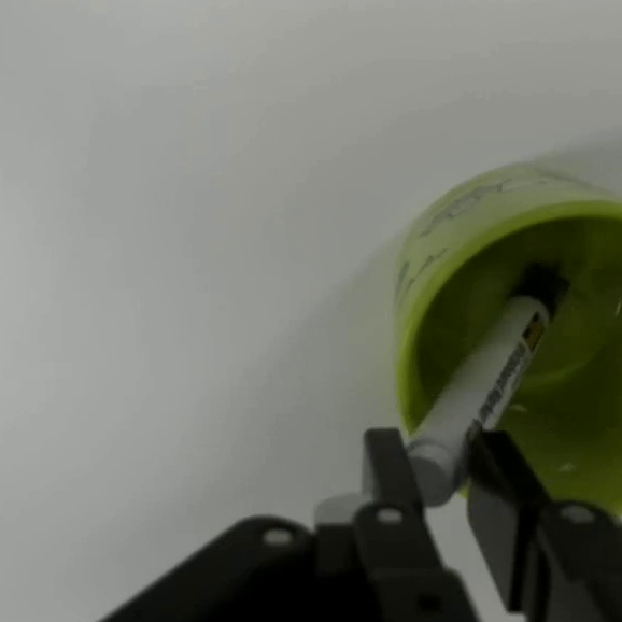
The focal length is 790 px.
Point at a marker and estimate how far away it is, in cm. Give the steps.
Location: (470, 405)
Edges: (458, 369), (510, 399)
Size in the image = √((510 − 458)² + (399 − 369)²) = 60 px
Physical size ≈ 1.5 cm
Depth = focal length × physical size / size in the image = 790 × 1.5 / 60 = 19.8 cm
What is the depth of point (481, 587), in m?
0.340
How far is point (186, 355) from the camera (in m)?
0.313
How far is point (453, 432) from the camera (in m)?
0.169
